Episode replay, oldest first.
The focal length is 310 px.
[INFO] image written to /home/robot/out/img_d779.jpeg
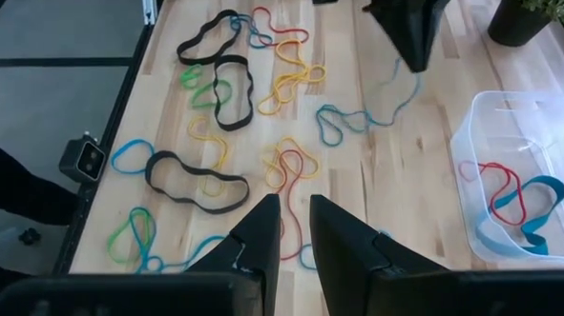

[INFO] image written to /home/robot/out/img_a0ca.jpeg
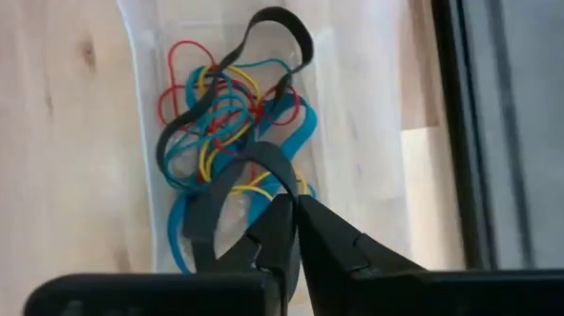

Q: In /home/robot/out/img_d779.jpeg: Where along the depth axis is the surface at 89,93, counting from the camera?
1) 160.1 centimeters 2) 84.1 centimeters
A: 1
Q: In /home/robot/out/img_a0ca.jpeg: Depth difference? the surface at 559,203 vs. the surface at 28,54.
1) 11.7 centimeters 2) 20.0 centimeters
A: 1
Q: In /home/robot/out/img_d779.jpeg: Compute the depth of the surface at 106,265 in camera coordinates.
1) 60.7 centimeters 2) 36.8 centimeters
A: 2
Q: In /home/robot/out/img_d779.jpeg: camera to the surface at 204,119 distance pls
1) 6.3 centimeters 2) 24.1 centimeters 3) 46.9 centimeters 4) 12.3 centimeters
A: 3
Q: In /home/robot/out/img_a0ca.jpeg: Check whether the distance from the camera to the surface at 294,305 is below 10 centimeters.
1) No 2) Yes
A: 1
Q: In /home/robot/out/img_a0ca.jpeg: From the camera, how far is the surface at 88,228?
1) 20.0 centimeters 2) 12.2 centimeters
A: 1
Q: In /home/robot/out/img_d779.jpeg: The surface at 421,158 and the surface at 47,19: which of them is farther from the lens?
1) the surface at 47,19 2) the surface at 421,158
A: 1
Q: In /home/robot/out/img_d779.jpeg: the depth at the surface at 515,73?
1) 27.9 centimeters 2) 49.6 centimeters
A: 2
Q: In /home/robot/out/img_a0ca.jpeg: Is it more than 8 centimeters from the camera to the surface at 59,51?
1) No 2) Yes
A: 2
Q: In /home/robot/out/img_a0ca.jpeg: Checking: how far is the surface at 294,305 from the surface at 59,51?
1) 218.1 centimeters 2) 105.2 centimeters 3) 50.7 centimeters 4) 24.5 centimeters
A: 4
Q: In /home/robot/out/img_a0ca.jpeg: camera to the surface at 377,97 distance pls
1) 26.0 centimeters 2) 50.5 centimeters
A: 1
